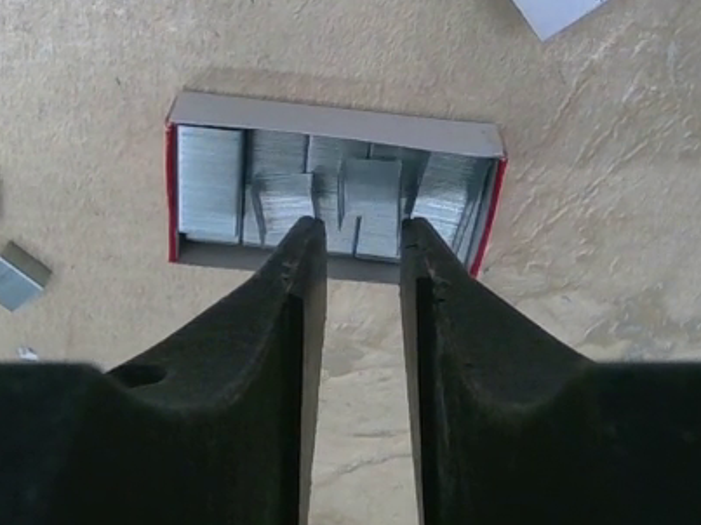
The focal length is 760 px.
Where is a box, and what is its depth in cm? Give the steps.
Pixel: (272, 160)
Edge pixels: (167, 175), (495, 210)
Apparent size = √((495 − 167)² + (210 − 175)²) = 330 px
Actual size ≈ 6.7 cm
Distance = focal length × actual size / apparent size = 760 × 6.7 / 330 = 15.4 cm
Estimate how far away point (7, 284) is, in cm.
17.7
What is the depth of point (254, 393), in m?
0.07
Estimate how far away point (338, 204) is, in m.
0.16
